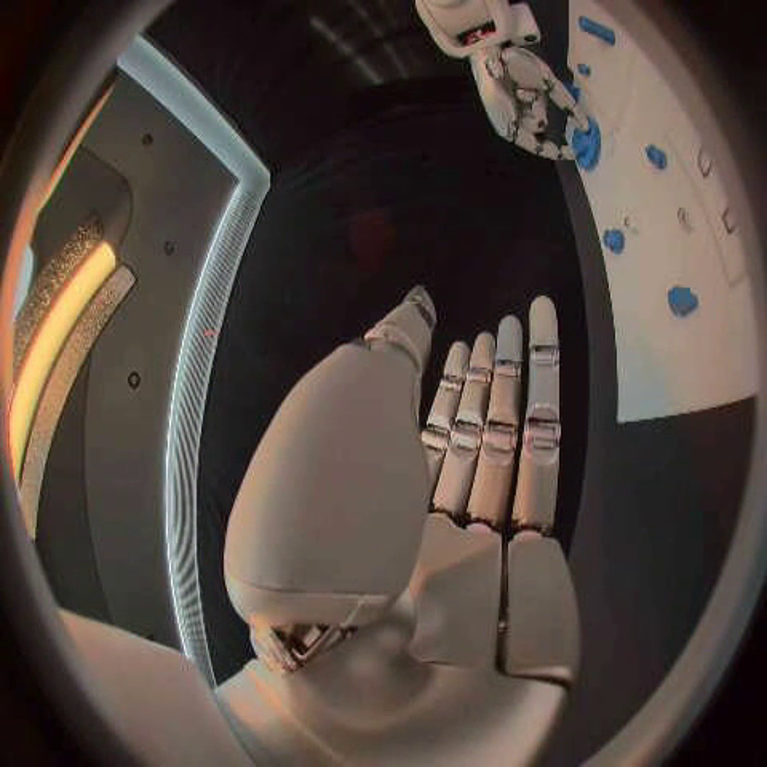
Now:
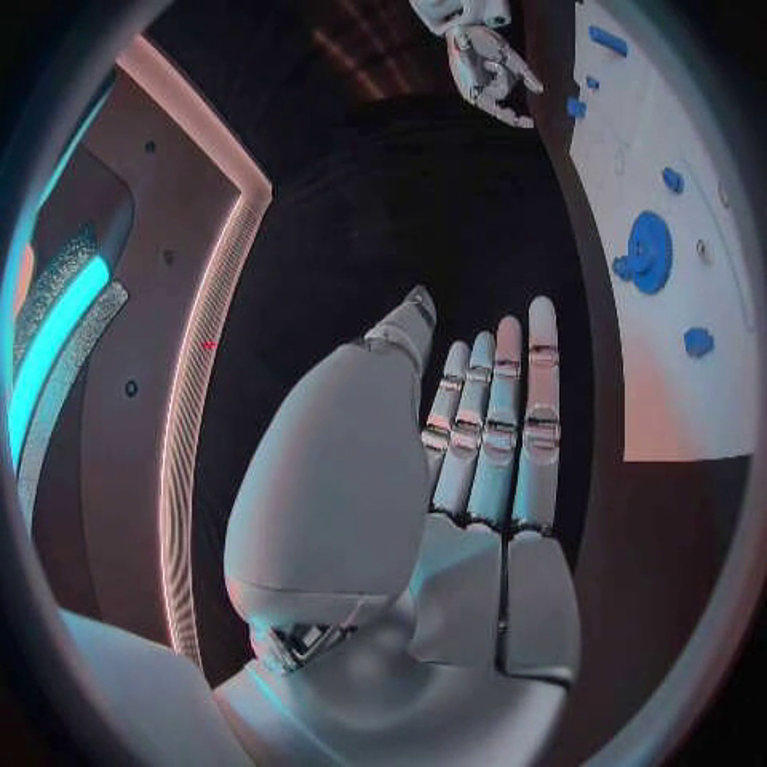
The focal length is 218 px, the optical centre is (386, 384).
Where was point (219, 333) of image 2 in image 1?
[220, 322]
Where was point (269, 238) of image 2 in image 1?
[268, 227]
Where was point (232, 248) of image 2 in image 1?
[231, 238]
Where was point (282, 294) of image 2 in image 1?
[282, 281]
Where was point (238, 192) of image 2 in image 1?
[236, 180]
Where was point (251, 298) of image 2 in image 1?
[252, 286]
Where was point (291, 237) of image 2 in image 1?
[291, 224]
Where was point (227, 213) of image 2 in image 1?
[226, 202]
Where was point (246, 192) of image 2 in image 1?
[245, 180]
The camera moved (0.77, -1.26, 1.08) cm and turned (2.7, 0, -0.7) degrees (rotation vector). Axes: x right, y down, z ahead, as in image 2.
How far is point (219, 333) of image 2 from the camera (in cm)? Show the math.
Same point in image 1: (220, 322)
Lens distortion: too large to triangulate
Depth: about 113.8 cm
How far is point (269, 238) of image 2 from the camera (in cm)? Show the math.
Same point in image 1: (268, 227)
Lens distortion: too large to triangulate
Depth: about 119.9 cm
